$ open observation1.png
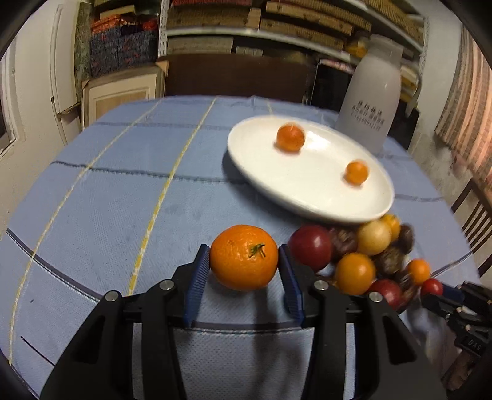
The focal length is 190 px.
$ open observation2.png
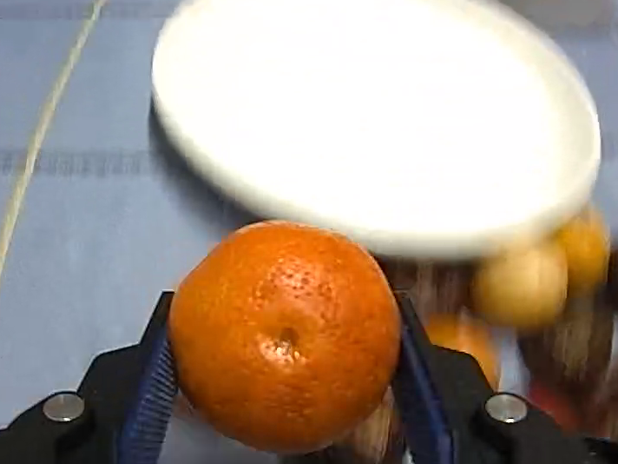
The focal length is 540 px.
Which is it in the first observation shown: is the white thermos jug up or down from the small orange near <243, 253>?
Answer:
up
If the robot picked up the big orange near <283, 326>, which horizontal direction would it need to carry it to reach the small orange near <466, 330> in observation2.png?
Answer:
right
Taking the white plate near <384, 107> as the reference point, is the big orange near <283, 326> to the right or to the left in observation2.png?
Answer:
left
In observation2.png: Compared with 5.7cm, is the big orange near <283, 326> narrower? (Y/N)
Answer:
Y
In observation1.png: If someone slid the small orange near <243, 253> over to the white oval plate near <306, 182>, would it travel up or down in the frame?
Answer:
up
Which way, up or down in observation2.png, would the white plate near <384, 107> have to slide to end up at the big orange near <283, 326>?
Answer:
down
